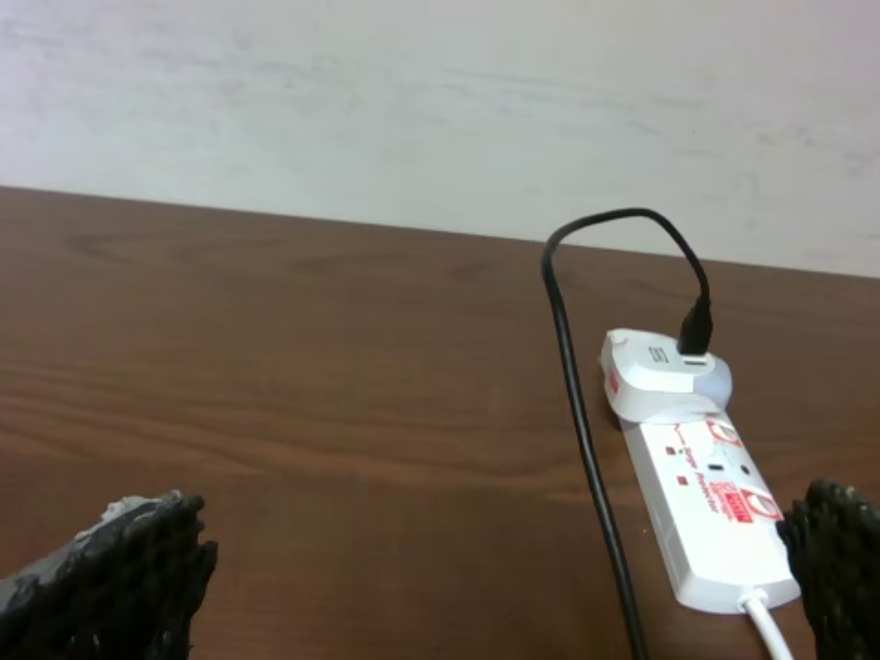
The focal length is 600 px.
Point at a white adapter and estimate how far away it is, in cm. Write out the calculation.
Location: (714, 506)
Endpoints: (653, 334), (747, 610)
Size in the image = sqrt((747 - 653)^2 + (610 - 334)^2) = 292 px
Actual size: about 15.7 cm
Depth = focal length * actual size / size in the image = 600 * 15.7 / 292 = 32.3 cm
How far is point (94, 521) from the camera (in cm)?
27.7
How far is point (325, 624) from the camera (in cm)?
24.6
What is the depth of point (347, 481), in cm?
31.5
